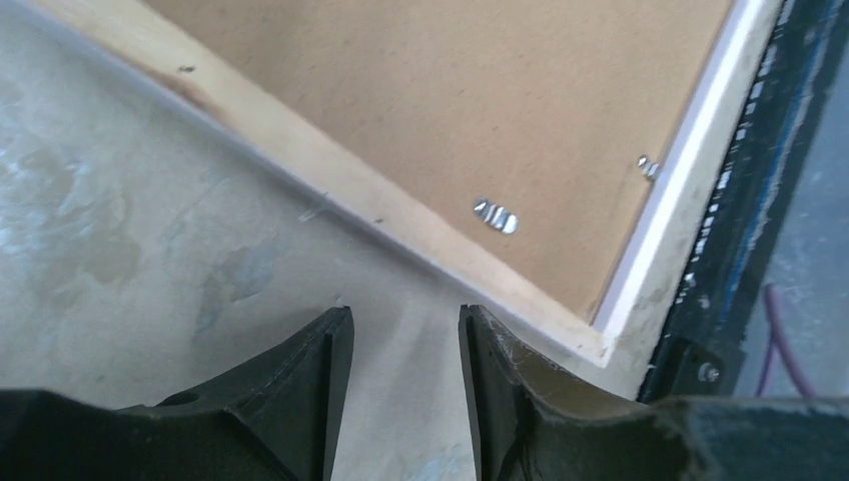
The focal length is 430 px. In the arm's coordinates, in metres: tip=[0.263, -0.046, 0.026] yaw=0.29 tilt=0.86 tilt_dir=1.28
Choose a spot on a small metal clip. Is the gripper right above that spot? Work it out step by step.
Small metal clip: at (494, 214)
Going straight down, the gripper lands at: (385, 305)
Error right in the picture ≈ 0.043 m
Error up in the picture ≈ 0.033 m
Picture right, in the arm's axes = (cos(yaw), sin(yaw)) = (cos(0.29), sin(0.29)) = (0.958, 0.286)
Picture up, in the arm's axes = (-sin(yaw), cos(yaw)) = (-0.286, 0.958)
Move = error right × picture right + error up × picture up = 0.043 × (0.958, 0.286) + 0.033 × (-0.286, 0.958) = (0.032, 0.044) m
New position = tip + move = (0.263, -0.046) + (0.032, 0.044) = (0.295, -0.002) m
Distance to move = √(0.032² + 0.044²) = 0.054 m
Lined up (within 0.02 m)? 0.054 ≥ 0.02, so no
